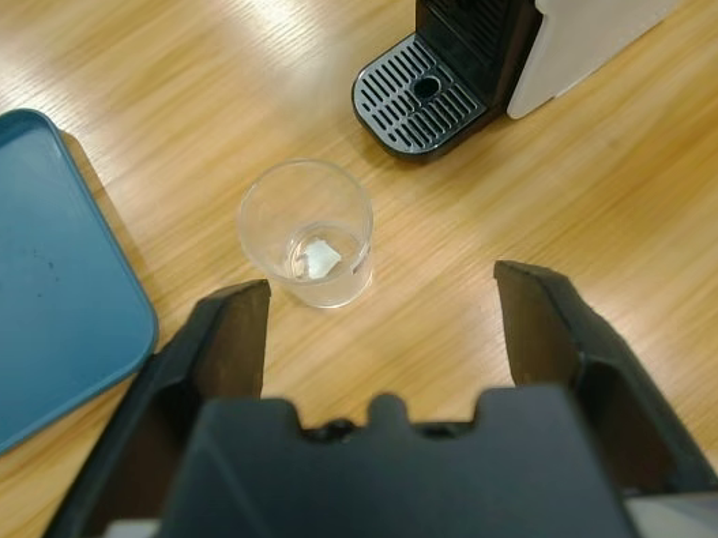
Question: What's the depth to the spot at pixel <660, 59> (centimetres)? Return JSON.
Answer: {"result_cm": 32.4}

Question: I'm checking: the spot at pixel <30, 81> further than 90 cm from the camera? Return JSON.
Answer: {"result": false}

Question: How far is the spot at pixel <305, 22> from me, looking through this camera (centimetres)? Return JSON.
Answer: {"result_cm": 35.6}

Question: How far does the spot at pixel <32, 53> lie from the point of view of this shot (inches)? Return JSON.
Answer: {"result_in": 14.5}

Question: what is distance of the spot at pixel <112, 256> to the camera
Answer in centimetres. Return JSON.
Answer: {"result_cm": 31.0}

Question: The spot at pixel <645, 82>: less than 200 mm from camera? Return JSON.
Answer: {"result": false}

